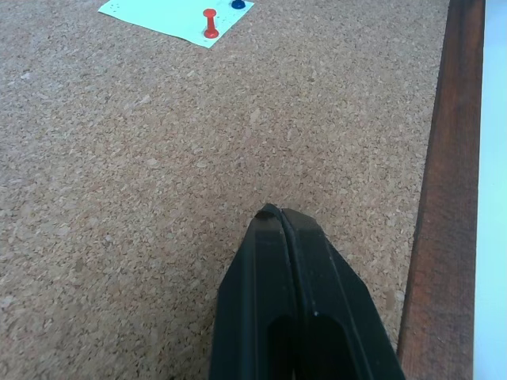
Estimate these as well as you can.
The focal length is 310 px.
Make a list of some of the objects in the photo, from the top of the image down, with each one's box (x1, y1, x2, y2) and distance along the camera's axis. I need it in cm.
light green paper: [98, 0, 254, 48], 17.0 cm
red push pin: [204, 9, 219, 39], 16.3 cm

